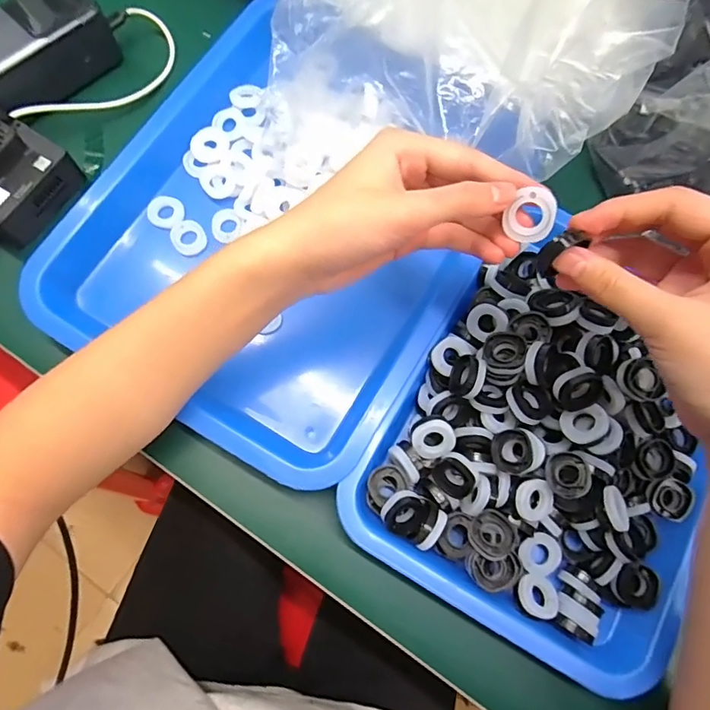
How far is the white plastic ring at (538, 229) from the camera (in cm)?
24.5
